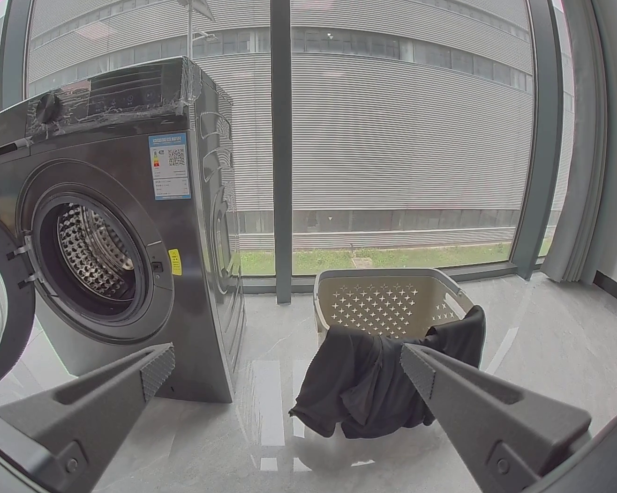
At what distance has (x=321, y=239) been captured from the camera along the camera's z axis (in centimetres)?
115.5

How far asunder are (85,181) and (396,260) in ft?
4.206

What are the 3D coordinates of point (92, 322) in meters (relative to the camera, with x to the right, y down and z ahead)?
(-0.528, 0.205, 0.457)

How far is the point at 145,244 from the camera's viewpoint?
39.8 centimetres

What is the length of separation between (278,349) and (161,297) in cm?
51.3

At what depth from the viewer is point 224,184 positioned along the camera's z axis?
0.583 metres

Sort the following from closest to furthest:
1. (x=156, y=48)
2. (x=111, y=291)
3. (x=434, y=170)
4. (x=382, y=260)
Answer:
1. (x=111, y=291)
2. (x=156, y=48)
3. (x=434, y=170)
4. (x=382, y=260)

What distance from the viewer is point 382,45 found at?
32.17 inches

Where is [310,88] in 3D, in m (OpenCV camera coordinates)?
(0.019, -0.644, 0.875)

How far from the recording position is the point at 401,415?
1.662 ft

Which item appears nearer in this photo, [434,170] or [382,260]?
[434,170]

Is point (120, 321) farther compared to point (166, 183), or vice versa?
point (120, 321)

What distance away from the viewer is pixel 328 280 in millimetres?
672

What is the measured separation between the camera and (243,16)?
2.323 feet

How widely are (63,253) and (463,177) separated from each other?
1.621 meters

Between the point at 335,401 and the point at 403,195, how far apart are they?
0.942 m

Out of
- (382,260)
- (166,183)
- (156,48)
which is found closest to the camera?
(166,183)

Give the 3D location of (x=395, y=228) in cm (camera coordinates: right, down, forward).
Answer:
(42.7, -8.3, 117.9)

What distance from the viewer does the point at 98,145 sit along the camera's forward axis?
0.303 meters

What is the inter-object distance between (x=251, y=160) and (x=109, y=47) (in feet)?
2.888

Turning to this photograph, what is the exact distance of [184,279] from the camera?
0.427 metres

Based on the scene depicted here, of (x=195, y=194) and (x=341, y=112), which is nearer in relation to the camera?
(x=195, y=194)

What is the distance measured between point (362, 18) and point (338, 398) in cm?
128.8
